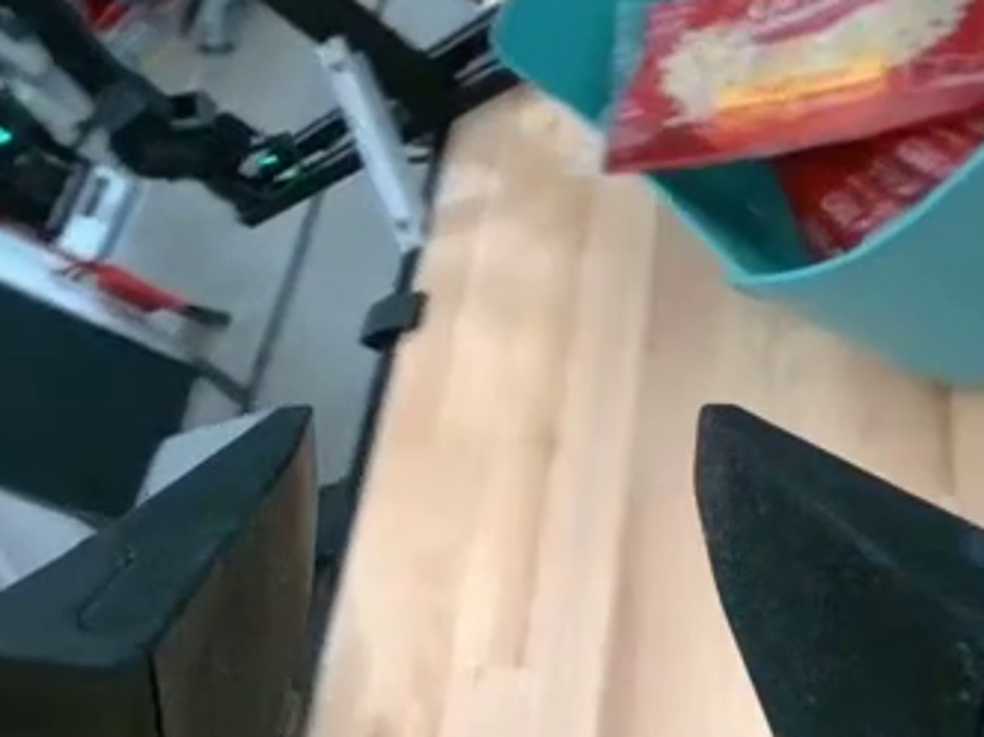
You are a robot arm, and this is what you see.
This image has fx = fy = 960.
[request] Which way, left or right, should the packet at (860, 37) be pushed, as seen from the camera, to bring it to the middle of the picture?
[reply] left
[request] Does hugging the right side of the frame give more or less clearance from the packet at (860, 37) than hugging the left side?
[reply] less
